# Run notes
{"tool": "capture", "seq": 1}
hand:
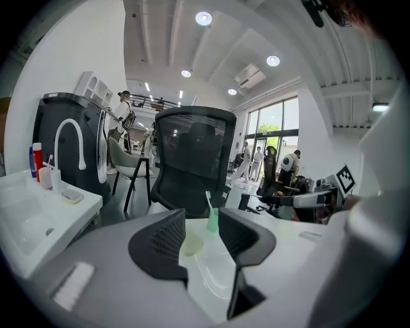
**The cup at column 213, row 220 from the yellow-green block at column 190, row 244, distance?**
0.13 metres

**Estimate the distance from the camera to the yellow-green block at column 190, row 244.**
0.28 metres

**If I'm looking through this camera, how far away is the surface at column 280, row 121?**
3.87 metres

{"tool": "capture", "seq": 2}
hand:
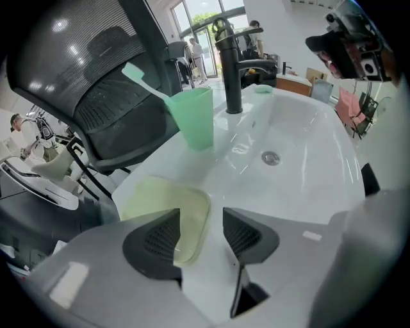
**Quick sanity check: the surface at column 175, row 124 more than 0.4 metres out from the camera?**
nope

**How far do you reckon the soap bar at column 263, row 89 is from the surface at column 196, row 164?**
0.44 metres

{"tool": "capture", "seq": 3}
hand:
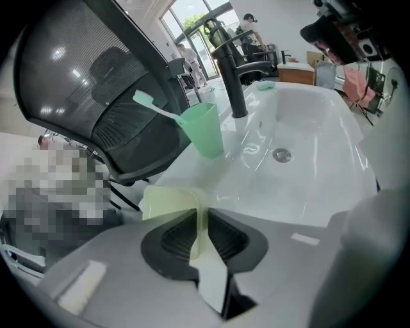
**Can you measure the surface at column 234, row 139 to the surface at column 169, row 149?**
0.19 metres

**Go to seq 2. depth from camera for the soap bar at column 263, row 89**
0.31 metres

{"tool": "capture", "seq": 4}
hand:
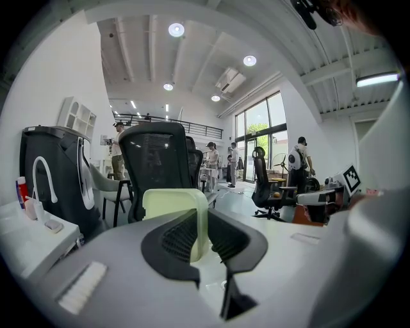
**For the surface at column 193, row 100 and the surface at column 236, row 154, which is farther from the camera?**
the surface at column 193, row 100

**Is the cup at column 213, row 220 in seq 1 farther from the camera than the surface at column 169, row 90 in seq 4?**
nope

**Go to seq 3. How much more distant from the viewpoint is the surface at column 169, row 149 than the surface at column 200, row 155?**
0.07 metres

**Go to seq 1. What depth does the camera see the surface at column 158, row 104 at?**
5.08 metres

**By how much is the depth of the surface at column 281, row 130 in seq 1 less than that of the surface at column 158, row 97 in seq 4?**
1.26 metres

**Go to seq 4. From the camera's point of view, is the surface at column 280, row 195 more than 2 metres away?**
nope

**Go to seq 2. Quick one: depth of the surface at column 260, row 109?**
0.24 metres

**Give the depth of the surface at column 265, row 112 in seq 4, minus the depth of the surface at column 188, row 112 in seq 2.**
4.15 metres

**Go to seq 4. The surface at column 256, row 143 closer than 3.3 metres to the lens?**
nope

